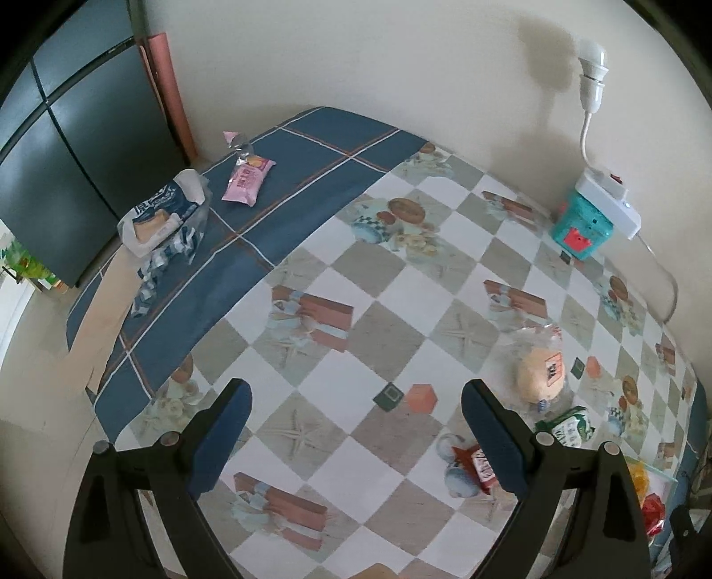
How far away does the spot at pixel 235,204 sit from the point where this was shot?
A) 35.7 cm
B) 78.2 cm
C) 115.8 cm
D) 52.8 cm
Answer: A) 35.7 cm
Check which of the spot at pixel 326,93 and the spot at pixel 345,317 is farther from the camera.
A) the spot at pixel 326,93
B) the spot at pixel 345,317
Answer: A) the spot at pixel 326,93
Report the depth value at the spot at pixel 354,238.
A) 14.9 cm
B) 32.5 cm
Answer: B) 32.5 cm
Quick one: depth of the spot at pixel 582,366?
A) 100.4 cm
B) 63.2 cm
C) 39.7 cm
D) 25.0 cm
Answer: D) 25.0 cm
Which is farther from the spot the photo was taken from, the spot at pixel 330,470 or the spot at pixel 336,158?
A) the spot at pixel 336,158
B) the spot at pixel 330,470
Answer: A) the spot at pixel 336,158
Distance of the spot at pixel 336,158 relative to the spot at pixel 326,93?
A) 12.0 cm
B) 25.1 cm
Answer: B) 25.1 cm
